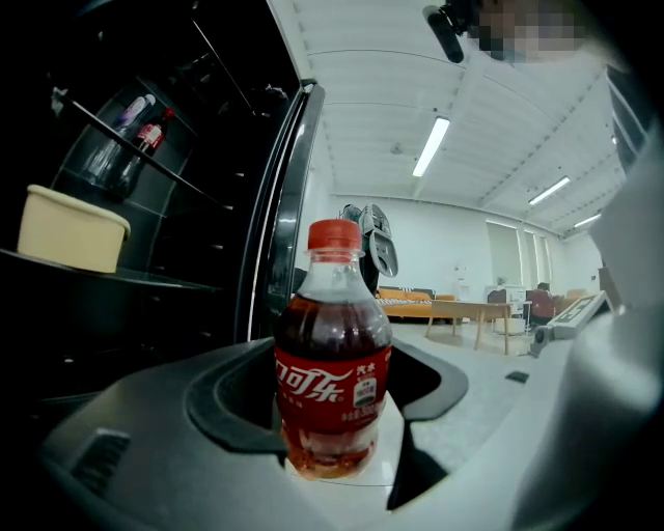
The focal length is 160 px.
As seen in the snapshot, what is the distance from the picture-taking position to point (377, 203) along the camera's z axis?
137.61 inches

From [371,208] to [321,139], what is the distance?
1.706m

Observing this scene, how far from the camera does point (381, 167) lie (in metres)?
2.790

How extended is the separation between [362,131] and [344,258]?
9.504 feet

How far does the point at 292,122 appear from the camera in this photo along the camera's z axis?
10.47 inches

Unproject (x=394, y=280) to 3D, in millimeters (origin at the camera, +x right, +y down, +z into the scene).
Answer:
(1312, 390, 3109)

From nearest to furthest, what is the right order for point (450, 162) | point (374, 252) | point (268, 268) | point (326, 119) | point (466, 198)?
point (268, 268)
point (374, 252)
point (326, 119)
point (450, 162)
point (466, 198)

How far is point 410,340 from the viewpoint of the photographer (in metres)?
1.486

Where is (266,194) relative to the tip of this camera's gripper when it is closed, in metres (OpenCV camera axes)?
(-0.115, -0.164, 0.123)

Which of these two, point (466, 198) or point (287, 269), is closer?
point (287, 269)

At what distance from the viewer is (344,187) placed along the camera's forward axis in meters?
3.563

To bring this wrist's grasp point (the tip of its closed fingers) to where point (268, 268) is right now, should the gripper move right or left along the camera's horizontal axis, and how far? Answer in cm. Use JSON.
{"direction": "left", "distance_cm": 9.7}

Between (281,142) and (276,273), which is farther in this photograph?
(281,142)

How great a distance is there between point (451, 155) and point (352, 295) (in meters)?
3.484

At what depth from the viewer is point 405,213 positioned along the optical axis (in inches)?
132.39

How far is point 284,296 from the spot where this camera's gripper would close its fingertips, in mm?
137

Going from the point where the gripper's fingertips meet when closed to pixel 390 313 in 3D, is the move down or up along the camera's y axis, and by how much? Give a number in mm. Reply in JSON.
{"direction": "down", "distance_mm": 790}

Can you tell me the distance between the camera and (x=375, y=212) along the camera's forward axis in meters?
1.549

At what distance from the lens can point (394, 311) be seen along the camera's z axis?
7.769ft

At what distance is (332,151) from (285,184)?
3009 mm

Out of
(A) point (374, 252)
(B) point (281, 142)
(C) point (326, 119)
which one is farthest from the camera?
(C) point (326, 119)

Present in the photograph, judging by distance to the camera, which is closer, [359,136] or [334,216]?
[359,136]

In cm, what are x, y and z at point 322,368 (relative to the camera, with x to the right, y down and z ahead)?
(-0.5, 5.1, 6.6)

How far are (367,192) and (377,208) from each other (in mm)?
2229

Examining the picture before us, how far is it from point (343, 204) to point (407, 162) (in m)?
1.658

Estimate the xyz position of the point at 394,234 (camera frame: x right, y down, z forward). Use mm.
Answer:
(1395, -599, 3296)

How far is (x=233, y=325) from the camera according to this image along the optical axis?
0.190 meters
